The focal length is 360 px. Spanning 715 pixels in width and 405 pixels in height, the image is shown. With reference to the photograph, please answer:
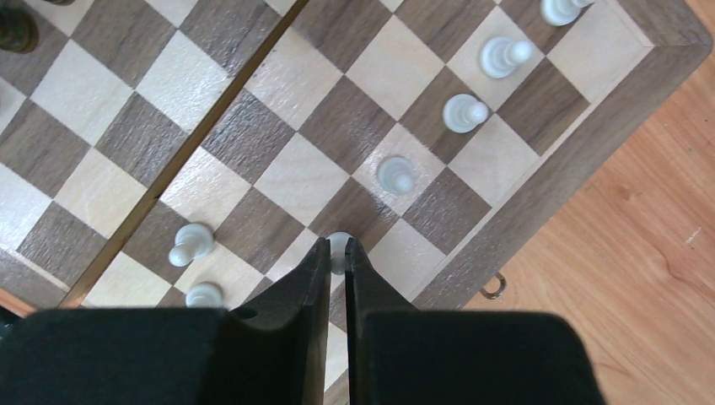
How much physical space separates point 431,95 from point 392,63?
0.069 ft

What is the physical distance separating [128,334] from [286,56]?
5.24 inches

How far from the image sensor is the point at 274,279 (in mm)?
168

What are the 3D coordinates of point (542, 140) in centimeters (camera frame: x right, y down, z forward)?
(8.3, -2.6, 15.9)

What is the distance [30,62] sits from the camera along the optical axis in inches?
5.60

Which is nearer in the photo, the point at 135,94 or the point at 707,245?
the point at 135,94

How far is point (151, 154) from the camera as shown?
152mm

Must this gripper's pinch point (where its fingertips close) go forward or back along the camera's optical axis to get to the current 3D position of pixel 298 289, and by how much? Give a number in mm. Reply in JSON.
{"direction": "back", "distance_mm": 59}

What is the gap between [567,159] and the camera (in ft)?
0.531

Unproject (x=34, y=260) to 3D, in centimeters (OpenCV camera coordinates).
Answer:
(-14.3, 2.7, 16.0)

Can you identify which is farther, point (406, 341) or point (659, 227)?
point (659, 227)

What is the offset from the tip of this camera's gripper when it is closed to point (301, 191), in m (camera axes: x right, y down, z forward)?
(-0.017, -0.024, 0.009)

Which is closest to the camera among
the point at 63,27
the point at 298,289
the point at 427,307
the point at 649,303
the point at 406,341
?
the point at 406,341

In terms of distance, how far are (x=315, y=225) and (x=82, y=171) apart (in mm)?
102

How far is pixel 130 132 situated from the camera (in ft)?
0.492

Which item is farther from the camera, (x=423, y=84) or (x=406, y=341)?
(x=423, y=84)

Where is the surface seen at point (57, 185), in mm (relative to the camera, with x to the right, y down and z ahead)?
(-127, -6, 153)

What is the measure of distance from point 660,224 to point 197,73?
0.247 metres

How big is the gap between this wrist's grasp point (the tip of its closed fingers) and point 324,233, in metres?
0.017

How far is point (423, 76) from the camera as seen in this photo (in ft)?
0.492

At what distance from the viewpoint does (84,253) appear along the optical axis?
161 mm

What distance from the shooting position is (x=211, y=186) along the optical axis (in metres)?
0.156

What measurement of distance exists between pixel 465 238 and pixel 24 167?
7.63 inches

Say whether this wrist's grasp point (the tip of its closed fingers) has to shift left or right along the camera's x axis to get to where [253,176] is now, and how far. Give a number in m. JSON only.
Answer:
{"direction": "left", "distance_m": 0.037}

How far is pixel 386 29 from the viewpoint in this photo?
14.5 cm

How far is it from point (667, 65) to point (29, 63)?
263 millimetres

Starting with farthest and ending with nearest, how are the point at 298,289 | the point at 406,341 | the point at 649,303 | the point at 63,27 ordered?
1. the point at 649,303
2. the point at 63,27
3. the point at 298,289
4. the point at 406,341
